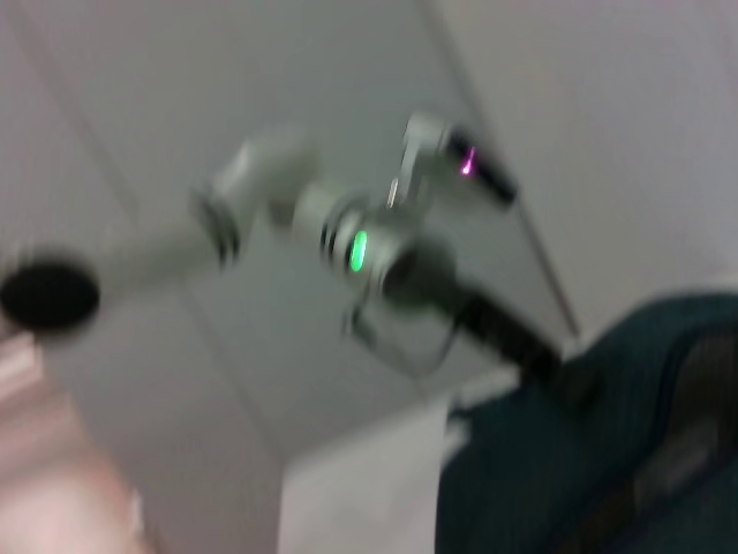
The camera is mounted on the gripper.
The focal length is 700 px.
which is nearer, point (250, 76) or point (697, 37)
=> point (697, 37)
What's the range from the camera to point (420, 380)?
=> 141 cm
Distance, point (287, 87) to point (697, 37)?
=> 79 cm
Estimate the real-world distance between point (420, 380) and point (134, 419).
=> 57 cm
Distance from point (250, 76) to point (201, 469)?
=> 77 cm
